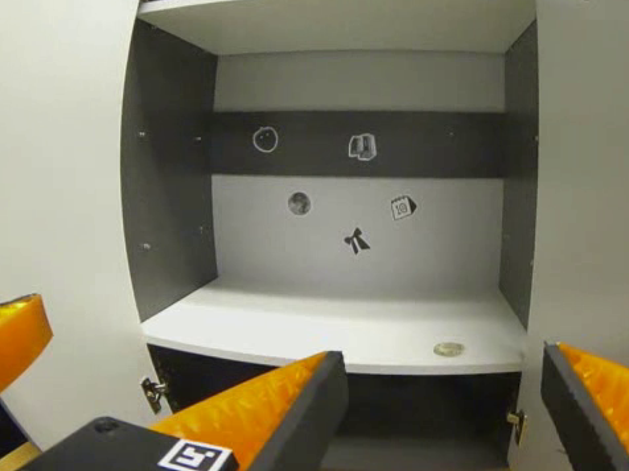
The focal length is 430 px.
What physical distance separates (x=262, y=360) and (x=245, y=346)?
3.1cm

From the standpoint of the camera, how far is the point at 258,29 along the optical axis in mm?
520

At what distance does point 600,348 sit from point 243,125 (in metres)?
0.66

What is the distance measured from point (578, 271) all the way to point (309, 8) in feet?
1.39

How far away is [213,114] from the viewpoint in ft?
2.35

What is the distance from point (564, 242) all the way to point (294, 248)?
1.668ft

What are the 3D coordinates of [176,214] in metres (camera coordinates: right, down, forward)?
(-0.214, -0.029, 0.628)

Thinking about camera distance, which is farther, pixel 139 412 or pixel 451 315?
pixel 451 315

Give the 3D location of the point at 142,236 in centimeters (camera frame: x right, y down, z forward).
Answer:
(-23.2, 1.0, 53.5)

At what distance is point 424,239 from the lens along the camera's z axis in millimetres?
690

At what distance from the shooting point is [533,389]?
14.74 inches

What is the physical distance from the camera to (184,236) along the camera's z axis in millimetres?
654

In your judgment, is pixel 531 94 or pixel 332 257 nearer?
pixel 531 94

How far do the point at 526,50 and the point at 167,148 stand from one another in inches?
20.41

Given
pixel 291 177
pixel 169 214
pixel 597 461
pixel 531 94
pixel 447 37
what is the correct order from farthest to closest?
pixel 291 177
pixel 169 214
pixel 447 37
pixel 531 94
pixel 597 461

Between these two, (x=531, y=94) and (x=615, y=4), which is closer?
(x=615, y=4)

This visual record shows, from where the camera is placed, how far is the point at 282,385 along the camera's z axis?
0.14 meters

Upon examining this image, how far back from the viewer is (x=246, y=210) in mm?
752

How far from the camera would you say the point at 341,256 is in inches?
28.75

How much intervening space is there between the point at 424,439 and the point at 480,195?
0.45 meters

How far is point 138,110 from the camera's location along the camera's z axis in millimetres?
493

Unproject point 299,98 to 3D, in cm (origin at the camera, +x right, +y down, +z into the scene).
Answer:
(-3.4, -26.0, 68.9)

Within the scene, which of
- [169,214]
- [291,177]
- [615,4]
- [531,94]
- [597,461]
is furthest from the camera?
[291,177]
